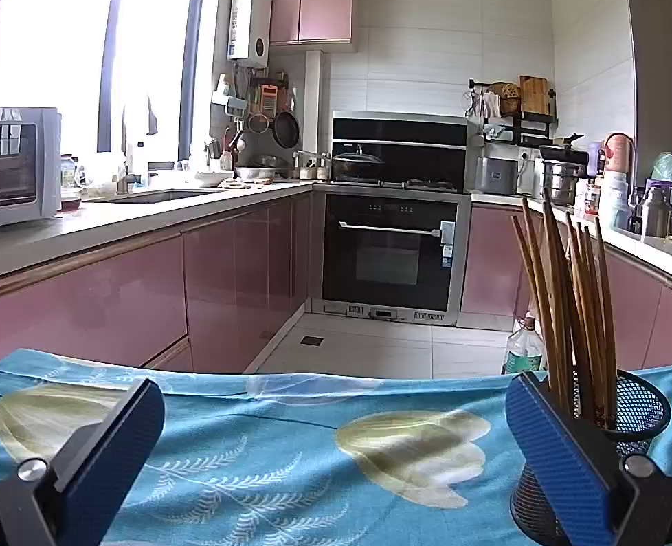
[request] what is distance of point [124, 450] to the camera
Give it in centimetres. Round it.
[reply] 8 cm.
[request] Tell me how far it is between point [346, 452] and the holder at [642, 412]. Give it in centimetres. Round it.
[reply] 22 cm.
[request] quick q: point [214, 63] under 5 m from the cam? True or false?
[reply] True.
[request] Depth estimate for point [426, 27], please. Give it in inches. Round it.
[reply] 101 in.
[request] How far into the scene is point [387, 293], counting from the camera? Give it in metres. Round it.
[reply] 2.53 m.
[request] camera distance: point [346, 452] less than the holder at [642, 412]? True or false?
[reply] False.
